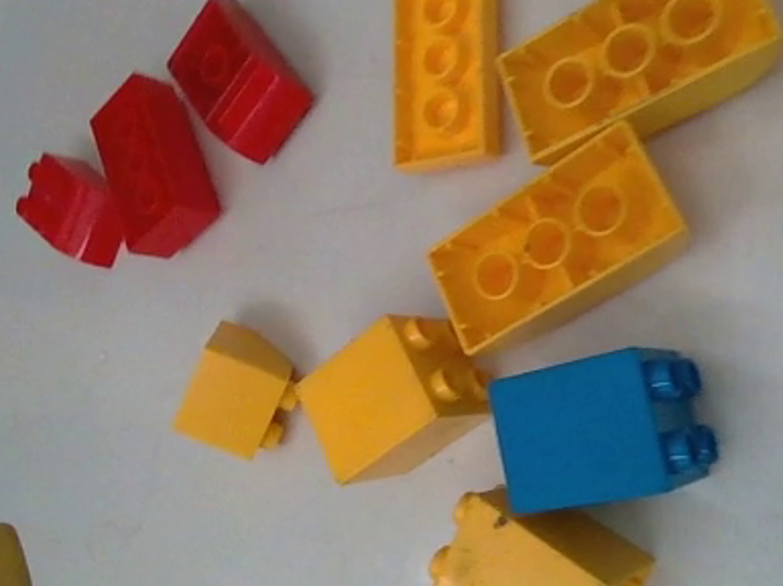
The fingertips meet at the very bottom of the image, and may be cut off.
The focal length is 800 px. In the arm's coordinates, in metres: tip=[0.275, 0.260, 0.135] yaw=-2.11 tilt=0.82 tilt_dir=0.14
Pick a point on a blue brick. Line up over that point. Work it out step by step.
Blue brick: pixel (586, 428)
Spot straight below the gripper: (660, 492)
Gap right in the picture ≈ -0.016 m
Gap up in the picture ≈ 0.013 m
Picture right, in the arm's axes = (cos(yaw), sin(yaw)) = (cos(-2.11), sin(-2.11)) = (-0.513, -0.858)
Picture up, in the arm's axes = (-sin(yaw), cos(yaw)) = (0.858, -0.513)
Move = gap right · picture right + gap up · picture up = -0.016 · (-0.513, -0.858) + 0.013 · (0.858, -0.513) = (0.019, 0.007) m
New position = tip + move = (0.275, 0.260) + (0.019, 0.007) = (0.294, 0.267) m
Length of the move = √(0.019² + 0.007²) = 0.02025 m
Lined up before the move (within 0.02 m)? 0.02025 ≥ 0.02, so no
